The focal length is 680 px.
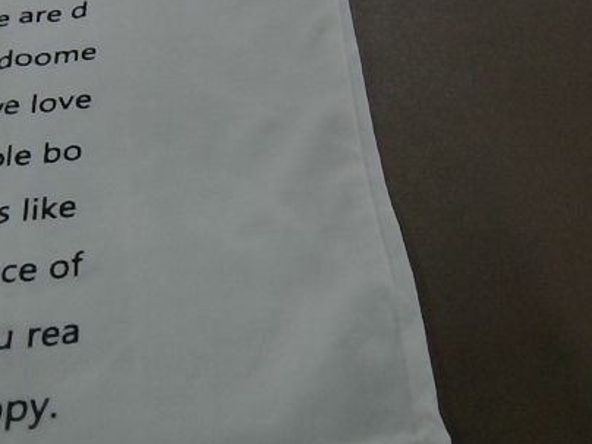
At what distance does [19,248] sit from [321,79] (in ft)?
0.408

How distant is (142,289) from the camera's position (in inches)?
8.69

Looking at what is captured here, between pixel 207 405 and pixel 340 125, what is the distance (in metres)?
0.108

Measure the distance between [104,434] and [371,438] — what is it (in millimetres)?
79

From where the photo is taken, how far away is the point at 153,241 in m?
0.228

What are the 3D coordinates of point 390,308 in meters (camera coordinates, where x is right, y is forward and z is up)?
(0.030, 0.216, -0.027)

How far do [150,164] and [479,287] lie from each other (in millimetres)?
120

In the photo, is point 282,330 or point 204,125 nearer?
point 282,330

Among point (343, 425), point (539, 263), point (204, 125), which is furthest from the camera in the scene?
point (204, 125)

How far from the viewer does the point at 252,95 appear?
25.2 centimetres

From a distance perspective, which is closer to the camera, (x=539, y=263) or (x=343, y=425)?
(x=343, y=425)

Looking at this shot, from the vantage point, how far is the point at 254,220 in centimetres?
23.0

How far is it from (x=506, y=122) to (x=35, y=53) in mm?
181

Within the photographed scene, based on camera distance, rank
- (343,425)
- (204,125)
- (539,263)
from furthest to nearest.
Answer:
(204,125) → (539,263) → (343,425)

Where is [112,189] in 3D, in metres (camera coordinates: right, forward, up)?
(-0.065, 0.237, 0.011)

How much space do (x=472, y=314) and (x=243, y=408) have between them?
7.7 centimetres

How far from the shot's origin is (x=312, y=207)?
0.759ft

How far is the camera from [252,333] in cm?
21.4

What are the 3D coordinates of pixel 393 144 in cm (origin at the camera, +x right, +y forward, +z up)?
(3.5, 24.3, 2.8)

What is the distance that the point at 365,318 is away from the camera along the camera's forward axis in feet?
0.703

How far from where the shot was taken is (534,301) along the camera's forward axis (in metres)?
0.218

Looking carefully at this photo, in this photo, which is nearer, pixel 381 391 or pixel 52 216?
pixel 381 391

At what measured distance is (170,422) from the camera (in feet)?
0.665
